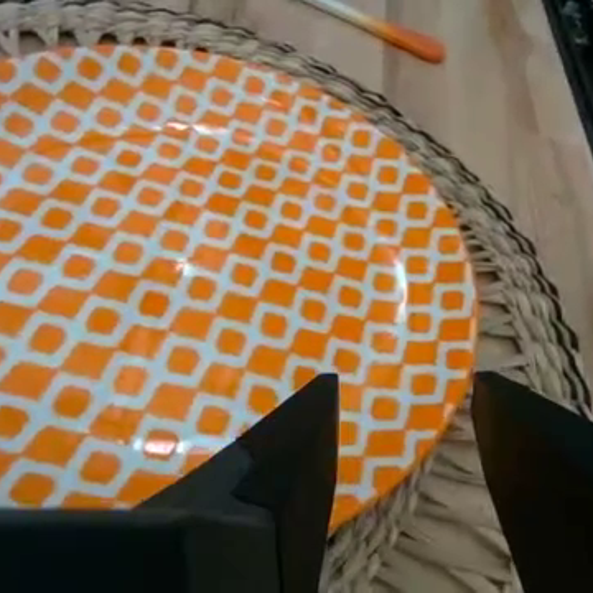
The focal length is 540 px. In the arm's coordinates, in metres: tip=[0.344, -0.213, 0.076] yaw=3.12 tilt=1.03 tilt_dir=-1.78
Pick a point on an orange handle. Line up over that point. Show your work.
Orange handle: at (396, 33)
Spot straight below the gripper: (322, 499)
Gap right in the picture ~ 0.035 m
Gap up in the picture ~ 0.308 m
Picture right, in the arm's axes = (cos(yaw), sin(yaw)) = (cos(3.12), sin(3.12)) = (-1.000, 0.022)
Picture up, in the arm's axes = (-sin(yaw), cos(yaw)) = (-0.022, -1.000)
Move = gap right * picture right + gap up * picture up = 0.035 * (-1.000, 0.022) + 0.308 * (-0.022, -1.000) = (-0.042, -0.307) m
New position = tip + move = (0.344, -0.213) + (-0.042, -0.307) = (0.302, -0.520) m
Length of the move = sqrt((-0.042)**2 + (-0.307)**2) = 0.310 m
Lined up before moving (within 0.02 m)? 0.310 >= 0.02, so no
